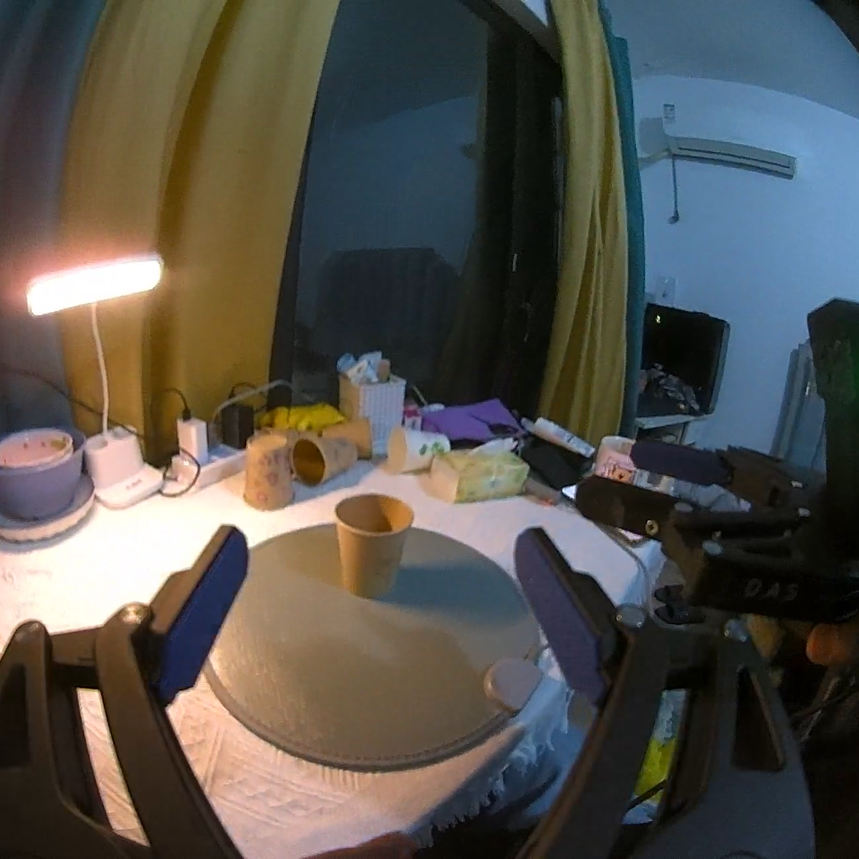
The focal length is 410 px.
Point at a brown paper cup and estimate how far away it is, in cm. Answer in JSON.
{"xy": [372, 545], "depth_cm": 33.3}
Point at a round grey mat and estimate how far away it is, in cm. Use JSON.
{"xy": [374, 644], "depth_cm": 30.6}
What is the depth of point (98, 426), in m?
0.479
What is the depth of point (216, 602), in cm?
9.0
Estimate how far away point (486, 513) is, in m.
0.532
